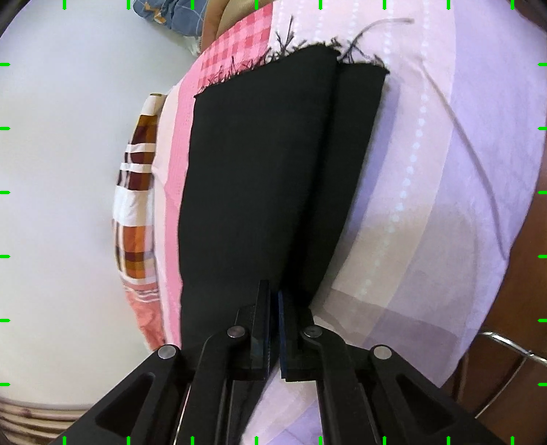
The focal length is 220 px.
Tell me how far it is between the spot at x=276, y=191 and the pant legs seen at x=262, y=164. 0.7 inches
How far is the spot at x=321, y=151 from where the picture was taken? 3.7 inches
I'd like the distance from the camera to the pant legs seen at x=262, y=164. 4.6 inches
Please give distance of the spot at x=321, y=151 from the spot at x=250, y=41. 4.7 inches
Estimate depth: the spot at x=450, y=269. 2.5 inches
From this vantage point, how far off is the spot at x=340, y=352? 2.4 inches
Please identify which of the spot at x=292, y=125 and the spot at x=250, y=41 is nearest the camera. the spot at x=292, y=125
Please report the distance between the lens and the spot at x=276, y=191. 4.3 inches
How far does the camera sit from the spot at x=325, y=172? 3.7 inches
